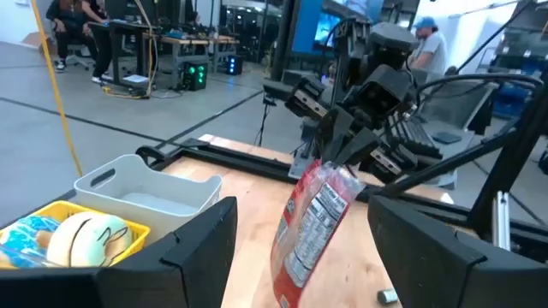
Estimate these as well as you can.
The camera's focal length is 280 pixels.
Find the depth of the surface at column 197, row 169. 0.665 meters
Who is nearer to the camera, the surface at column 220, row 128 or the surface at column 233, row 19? The surface at column 220, row 128
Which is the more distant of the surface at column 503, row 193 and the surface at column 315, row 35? The surface at column 315, row 35
